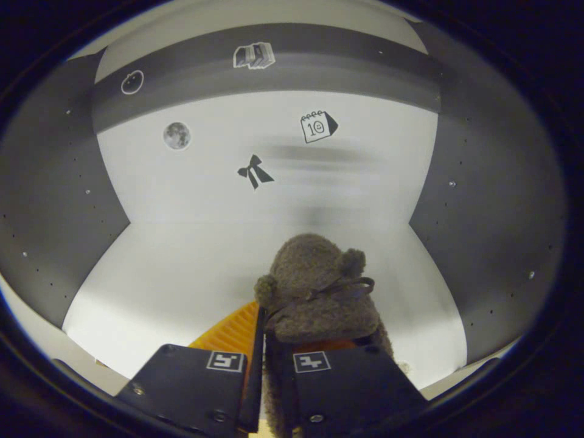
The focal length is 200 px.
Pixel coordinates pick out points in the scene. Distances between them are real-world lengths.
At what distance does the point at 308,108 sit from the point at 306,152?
0.199 ft

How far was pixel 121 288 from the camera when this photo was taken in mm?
165

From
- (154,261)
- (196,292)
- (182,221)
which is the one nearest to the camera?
(196,292)

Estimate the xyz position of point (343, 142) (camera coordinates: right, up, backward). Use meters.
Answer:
(0.063, 0.103, -0.211)

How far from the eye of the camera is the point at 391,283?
7.78 inches

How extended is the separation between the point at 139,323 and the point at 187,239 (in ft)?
0.530

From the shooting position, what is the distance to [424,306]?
0.532ft

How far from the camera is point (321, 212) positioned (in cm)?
27.2

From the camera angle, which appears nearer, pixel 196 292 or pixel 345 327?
pixel 345 327

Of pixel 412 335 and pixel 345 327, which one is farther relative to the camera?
pixel 412 335

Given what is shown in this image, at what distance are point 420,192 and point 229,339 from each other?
309mm

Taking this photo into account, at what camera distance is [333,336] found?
0.079 m

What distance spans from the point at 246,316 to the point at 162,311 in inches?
4.92

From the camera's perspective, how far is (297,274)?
12.0 cm

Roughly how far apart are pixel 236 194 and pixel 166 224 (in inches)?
5.80

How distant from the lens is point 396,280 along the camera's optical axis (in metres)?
0.201

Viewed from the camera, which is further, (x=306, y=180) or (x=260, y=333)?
(x=306, y=180)

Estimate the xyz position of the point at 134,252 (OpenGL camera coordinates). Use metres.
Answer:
(-0.244, -0.058, -0.226)

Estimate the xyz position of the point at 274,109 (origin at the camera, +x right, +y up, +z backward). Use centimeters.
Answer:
(-1.6, 13.9, -18.5)

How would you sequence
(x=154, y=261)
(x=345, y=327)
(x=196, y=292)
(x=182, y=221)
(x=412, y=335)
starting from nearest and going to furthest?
(x=345, y=327)
(x=412, y=335)
(x=196, y=292)
(x=154, y=261)
(x=182, y=221)

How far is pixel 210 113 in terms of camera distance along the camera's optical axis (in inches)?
7.16

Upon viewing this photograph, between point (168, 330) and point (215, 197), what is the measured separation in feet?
0.657

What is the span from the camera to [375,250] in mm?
249
